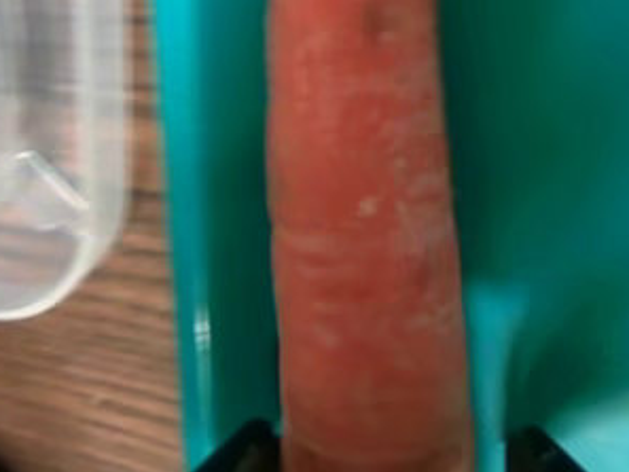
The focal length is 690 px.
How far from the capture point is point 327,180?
7.4 cm

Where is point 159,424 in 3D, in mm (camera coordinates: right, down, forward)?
(-27, 33, 126)

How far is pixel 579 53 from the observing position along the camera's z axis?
0.237 feet

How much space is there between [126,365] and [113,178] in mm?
37

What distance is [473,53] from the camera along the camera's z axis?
7.7 centimetres

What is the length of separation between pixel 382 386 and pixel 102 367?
65 millimetres

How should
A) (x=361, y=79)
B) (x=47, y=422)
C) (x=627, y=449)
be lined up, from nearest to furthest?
(x=361, y=79) → (x=627, y=449) → (x=47, y=422)

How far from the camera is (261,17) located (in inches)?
3.16

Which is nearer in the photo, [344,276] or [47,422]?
[344,276]

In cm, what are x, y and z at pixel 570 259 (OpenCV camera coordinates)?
(3.2, 0.3, 8.3)

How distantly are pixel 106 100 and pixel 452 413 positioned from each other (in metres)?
0.061

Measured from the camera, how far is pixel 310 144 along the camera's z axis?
0.242 ft

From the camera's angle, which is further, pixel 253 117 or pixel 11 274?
pixel 11 274

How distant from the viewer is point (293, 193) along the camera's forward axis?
0.249 feet

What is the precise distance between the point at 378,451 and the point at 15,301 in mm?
58

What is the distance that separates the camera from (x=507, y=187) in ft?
0.269

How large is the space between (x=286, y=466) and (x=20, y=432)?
0.076 m

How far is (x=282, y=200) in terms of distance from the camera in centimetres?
7.8

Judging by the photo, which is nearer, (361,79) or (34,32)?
(361,79)

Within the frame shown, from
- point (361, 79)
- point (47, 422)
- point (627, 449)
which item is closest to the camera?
point (361, 79)

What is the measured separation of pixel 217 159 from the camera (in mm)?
82

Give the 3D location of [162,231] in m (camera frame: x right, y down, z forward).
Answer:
(-0.023, -0.001, 0.108)
